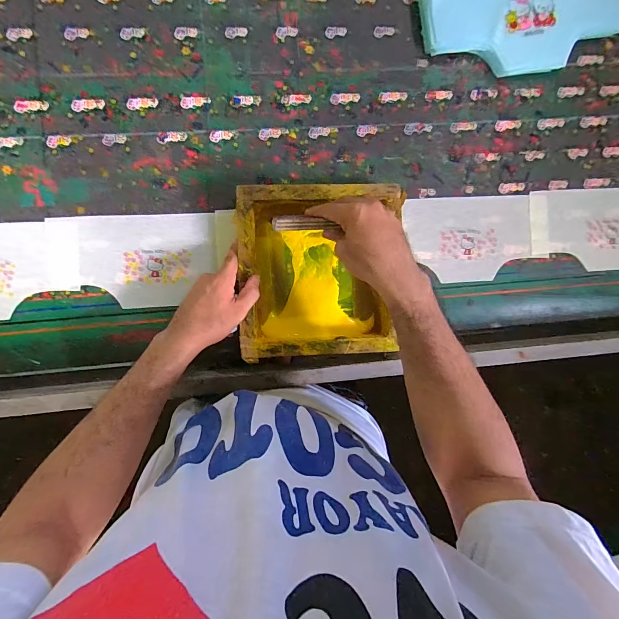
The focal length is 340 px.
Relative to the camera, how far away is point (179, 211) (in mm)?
512

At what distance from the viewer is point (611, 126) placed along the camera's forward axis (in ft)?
2.02

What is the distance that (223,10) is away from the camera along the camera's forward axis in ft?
1.68

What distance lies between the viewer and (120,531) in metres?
0.25

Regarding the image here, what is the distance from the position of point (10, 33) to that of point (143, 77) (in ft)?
0.63

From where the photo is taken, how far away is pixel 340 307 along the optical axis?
1.813 feet

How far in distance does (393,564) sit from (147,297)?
1.479 ft

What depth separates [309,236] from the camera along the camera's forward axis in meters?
0.54

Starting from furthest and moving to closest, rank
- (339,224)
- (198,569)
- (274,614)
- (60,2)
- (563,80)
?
(563,80), (60,2), (339,224), (198,569), (274,614)

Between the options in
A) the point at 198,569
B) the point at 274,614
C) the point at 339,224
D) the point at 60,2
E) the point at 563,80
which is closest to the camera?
the point at 274,614

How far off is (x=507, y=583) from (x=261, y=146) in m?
0.57

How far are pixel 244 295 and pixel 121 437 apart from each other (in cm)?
21.6

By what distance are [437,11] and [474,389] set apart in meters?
0.58

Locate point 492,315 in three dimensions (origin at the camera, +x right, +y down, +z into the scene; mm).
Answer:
(309, 8, 597)

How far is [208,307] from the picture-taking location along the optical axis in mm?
440

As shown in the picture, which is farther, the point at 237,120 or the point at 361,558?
the point at 237,120

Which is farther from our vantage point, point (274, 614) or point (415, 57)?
point (415, 57)

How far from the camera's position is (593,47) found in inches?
23.67

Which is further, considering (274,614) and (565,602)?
(565,602)

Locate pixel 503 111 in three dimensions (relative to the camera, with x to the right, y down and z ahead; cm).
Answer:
(32.4, -33.5, 57.9)

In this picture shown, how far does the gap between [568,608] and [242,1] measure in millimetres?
775

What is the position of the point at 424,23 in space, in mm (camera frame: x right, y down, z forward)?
(184, -463, 546)

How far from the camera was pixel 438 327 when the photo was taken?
0.37 meters
